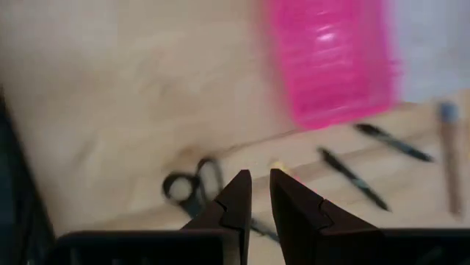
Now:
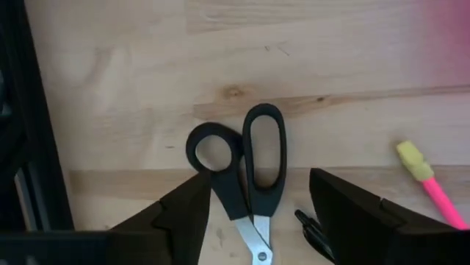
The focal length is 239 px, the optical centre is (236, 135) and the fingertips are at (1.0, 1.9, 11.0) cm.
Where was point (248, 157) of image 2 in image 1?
[202, 188]
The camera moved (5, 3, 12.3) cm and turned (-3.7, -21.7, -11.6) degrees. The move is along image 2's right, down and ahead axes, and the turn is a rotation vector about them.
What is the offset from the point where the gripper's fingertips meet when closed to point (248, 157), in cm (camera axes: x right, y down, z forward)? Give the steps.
Same point in image 1: (202, 188)
Lens distortion: small
Without the rotation = (202, 188) rotated by (3.7, 21.7, 11.6) degrees = (285, 174)
Parallax in x = 285 - 248 = 37 px
Pixels from centre = 285 - 236 = 49 px
Depth = (focal length * move right - pixels from centre * move ahead) / parallax = (239 * 5 - 49 * 12.3) / 37 = (1195 - 602.7) / 37 = 592.3 / 37 = 16.0 cm
Right of the camera = (x - centre x) * depth / focal length = (248 - 236) * 16.0 / 239 = 0.8 cm
Down from the camera = (y - centre y) * depth / focal length = (157 - 135) * 16.0 / 239 = 1.5 cm
Offset = (right, down, depth) - fingertips = (0.8, 1.5, 16.0) - (1.0, 1.9, 11.0) = (-0.2, -0.4, 5.0) cm
Is that point where the fingertips would close? no
